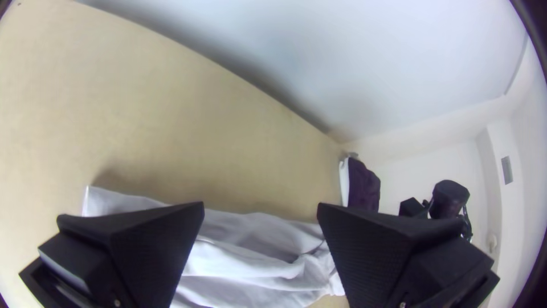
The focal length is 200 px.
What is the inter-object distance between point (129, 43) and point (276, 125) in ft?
0.972

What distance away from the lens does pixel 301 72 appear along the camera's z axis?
0.580 meters

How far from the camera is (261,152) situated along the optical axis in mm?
326

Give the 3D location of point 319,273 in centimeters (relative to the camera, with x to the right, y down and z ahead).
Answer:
(12.1, 23.4, 33.5)

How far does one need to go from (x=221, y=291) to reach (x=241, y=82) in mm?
323

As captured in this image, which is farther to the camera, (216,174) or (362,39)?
(362,39)

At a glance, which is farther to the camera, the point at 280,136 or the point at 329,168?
the point at 329,168

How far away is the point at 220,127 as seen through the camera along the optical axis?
0.270 meters

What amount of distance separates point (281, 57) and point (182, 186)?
0.474m

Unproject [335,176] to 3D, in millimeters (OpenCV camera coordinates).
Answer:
(239, 59, 583)

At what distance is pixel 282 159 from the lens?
37.1cm

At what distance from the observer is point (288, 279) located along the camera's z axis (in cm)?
25.1

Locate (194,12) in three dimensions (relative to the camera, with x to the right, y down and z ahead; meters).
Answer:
(-0.153, -0.341, 0.350)

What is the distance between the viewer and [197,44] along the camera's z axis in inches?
17.85

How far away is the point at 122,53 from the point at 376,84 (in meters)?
0.756

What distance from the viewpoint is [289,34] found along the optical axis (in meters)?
0.433

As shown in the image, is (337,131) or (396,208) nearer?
(337,131)

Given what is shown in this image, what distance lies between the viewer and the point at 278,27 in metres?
0.412

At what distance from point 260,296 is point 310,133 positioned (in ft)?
1.331

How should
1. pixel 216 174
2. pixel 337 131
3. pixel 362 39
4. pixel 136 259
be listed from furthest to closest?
pixel 337 131, pixel 362 39, pixel 216 174, pixel 136 259

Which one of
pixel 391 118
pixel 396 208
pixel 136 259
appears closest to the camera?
pixel 136 259

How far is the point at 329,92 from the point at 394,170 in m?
1.425

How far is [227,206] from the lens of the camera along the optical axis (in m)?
0.246
